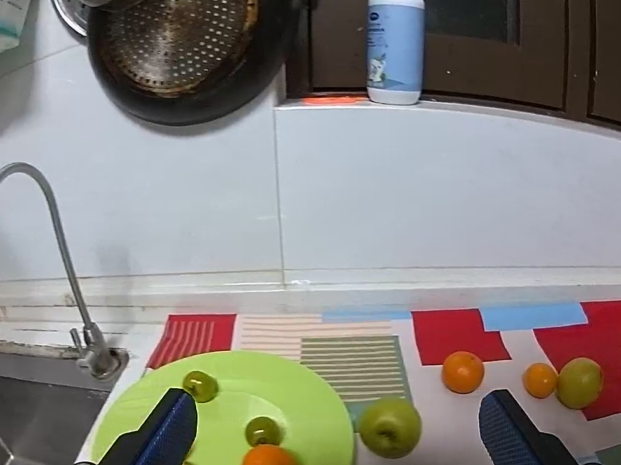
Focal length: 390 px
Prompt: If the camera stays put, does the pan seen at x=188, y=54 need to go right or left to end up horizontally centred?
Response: right

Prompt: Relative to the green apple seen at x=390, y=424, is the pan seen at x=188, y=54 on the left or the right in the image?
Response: left

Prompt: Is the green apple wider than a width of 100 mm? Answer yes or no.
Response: no

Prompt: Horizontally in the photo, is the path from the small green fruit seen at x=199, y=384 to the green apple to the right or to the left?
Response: right

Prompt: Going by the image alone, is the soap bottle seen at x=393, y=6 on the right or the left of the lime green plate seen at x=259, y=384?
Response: right

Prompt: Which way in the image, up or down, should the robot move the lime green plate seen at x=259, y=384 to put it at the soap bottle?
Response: up

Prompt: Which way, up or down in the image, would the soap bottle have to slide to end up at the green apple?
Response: down

